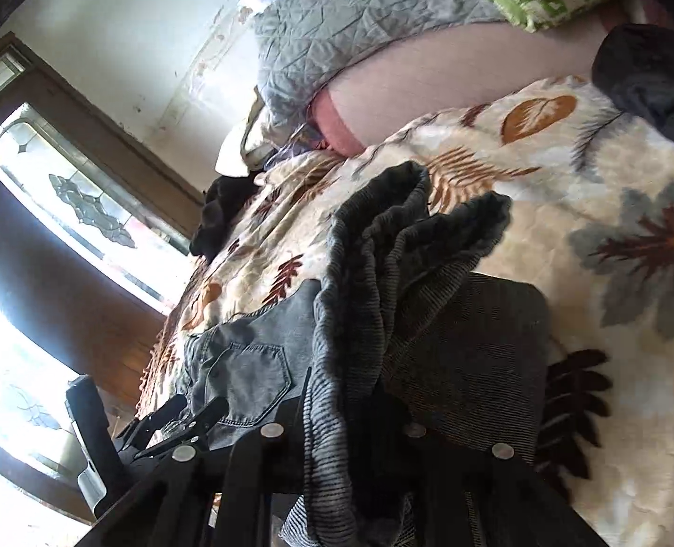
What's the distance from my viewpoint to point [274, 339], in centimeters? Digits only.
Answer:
34.2
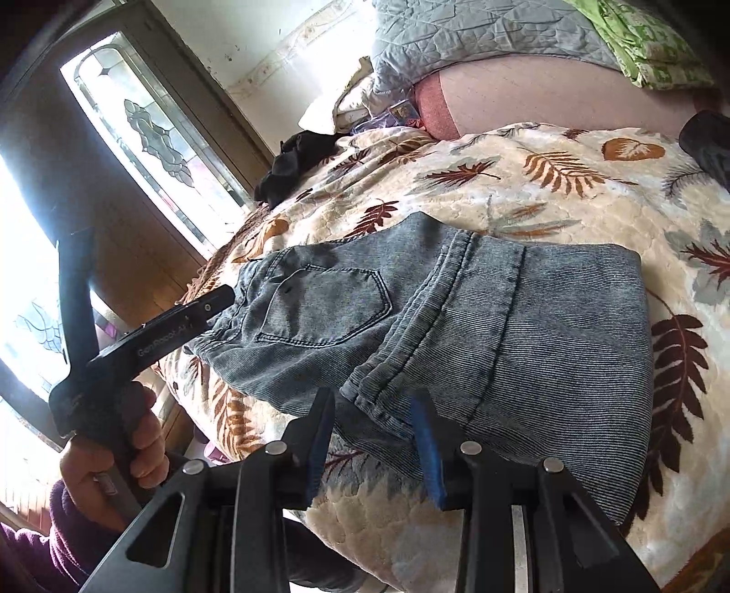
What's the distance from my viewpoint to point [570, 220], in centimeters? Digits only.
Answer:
21.8
